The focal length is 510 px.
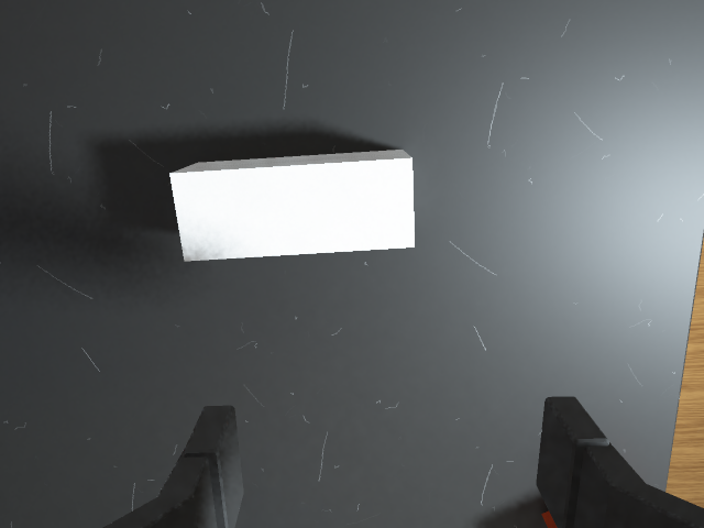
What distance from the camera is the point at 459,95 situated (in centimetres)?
20.7

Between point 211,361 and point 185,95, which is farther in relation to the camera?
point 211,361

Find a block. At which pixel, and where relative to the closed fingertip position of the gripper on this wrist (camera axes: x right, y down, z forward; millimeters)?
[295, 205], offset (-30, -66, 58)

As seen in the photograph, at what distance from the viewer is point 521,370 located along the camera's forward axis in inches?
9.61

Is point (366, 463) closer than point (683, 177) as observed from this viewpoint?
No

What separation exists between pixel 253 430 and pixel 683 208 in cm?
22.1

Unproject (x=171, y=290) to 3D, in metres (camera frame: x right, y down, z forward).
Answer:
(-0.081, 0.012, 0.231)

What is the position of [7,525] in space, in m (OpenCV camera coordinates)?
(-0.181, 0.137, 0.270)

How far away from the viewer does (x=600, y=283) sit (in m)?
0.231

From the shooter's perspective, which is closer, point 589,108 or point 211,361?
point 589,108

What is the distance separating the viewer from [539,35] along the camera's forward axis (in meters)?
0.200

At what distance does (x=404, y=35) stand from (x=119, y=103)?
0.117 metres

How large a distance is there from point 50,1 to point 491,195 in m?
0.190

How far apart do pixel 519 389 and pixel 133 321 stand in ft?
0.605

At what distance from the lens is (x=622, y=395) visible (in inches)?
9.78

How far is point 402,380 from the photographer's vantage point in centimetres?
24.5

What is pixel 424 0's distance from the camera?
19.7cm

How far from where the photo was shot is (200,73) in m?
0.204
